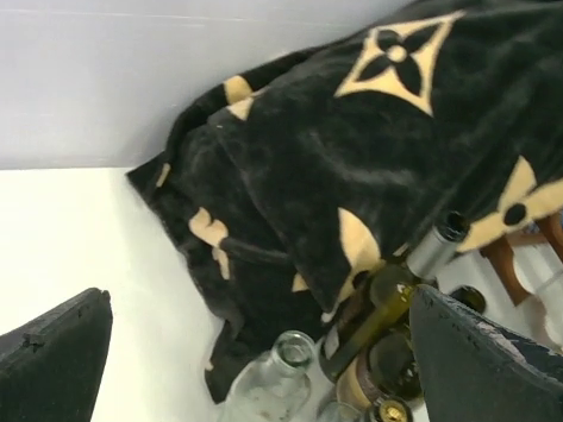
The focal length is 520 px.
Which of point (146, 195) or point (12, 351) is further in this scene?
point (146, 195)

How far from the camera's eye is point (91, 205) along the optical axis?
710mm

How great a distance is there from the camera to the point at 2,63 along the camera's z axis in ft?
2.002

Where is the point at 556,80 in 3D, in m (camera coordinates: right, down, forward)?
(0.276, -0.131, 0.528)

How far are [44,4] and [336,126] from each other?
1.161 ft

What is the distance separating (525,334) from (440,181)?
0.240 meters

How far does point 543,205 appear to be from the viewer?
0.610 meters

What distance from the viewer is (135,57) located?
65.6 centimetres

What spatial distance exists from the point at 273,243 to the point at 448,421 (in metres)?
0.451

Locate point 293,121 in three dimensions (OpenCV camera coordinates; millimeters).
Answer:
(13, -100, 584)

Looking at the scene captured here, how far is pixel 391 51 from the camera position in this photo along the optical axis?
0.588 meters

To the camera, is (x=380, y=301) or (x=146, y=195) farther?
(x=146, y=195)

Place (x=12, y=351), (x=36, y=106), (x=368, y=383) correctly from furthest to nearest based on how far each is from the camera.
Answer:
1. (x=36, y=106)
2. (x=368, y=383)
3. (x=12, y=351)

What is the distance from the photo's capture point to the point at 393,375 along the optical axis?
0.442 metres

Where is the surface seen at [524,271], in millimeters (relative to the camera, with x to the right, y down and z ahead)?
(380, 96, 814)

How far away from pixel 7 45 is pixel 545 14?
588mm

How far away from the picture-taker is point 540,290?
0.594m

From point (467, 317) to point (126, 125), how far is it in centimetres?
68.5

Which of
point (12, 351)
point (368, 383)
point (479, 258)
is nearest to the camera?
point (12, 351)

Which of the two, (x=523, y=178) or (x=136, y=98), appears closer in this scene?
(x=523, y=178)

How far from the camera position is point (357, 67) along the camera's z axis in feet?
1.957

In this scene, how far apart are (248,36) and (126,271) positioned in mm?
345

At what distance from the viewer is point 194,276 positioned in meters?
0.669
